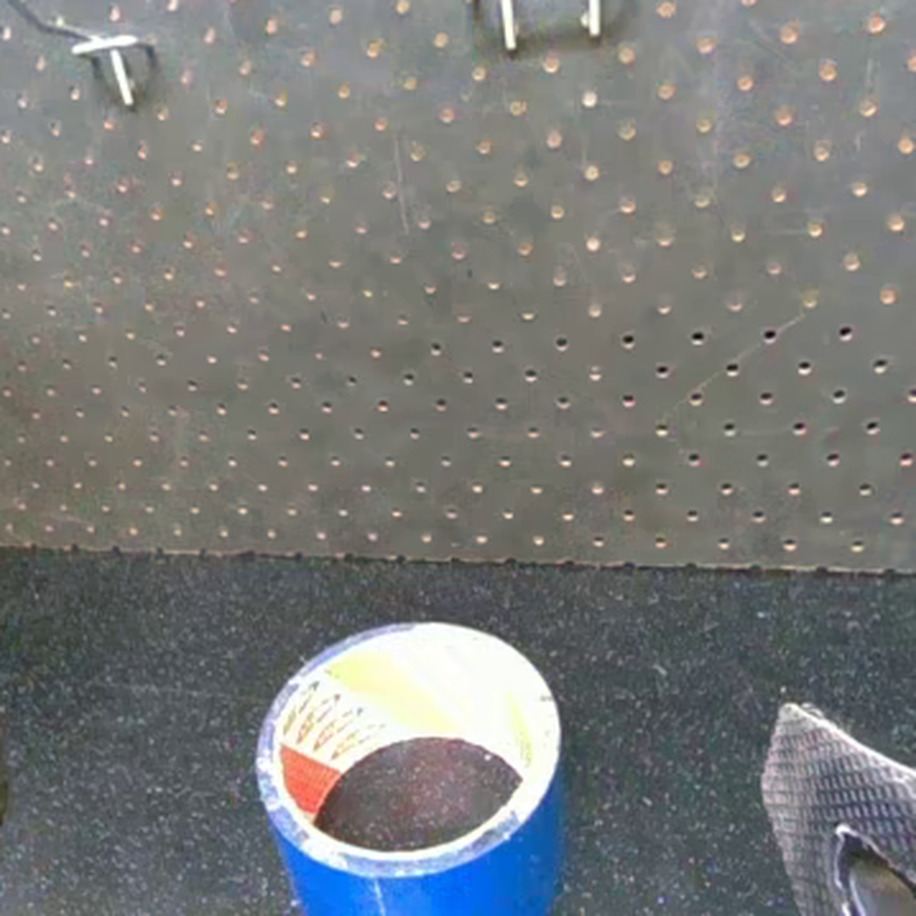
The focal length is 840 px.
TCP centering move for the tape roll (cm; positive means right and down) = (1, 15)
tool tip to the tape roll along axis (cm) = 14
